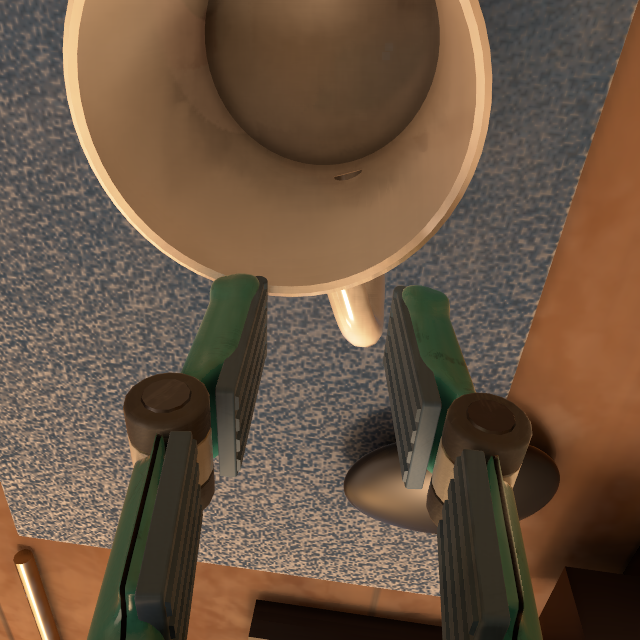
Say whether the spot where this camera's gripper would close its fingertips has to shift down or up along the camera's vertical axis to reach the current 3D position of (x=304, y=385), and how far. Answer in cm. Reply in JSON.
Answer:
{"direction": "down", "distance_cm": 2.4}

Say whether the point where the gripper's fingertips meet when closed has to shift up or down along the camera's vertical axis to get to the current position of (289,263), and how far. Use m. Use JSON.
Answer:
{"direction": "up", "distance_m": 0.023}

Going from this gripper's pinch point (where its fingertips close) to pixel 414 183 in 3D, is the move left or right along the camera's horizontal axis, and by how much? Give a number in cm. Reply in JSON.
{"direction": "right", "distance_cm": 2.4}

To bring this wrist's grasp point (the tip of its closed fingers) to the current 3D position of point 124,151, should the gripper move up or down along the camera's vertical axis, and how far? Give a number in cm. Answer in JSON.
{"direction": "up", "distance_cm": 5.0}

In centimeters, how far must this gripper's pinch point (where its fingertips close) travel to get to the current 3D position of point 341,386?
14.7

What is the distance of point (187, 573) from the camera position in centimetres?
8.9

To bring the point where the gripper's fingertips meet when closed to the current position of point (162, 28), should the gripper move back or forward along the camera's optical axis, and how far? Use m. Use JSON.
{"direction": "forward", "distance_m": 0.023}

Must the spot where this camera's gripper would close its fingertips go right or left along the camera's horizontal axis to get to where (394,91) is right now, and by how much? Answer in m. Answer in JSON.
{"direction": "right", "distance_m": 0.024}

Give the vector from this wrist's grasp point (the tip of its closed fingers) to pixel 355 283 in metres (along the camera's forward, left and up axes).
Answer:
(0.004, -0.007, 0.017)

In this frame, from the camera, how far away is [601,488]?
305mm

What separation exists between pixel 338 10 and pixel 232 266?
101 millimetres

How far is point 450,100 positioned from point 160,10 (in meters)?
0.082

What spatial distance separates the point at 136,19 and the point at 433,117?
0.087m

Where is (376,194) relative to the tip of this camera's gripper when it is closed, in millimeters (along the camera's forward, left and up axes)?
(39, -16, 47)

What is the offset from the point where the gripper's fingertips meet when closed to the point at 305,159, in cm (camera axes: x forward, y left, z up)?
(8.0, 0.7, 6.9)

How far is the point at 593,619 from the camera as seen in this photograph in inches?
11.04

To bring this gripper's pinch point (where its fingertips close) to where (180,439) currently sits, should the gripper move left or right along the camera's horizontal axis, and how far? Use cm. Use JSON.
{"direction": "left", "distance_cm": 2.5}

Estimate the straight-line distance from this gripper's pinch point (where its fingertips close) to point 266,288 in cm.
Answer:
2.2

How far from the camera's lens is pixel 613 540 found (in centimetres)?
32.6

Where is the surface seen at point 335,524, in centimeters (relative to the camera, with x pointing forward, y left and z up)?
(33.7, -0.9, -12.0)
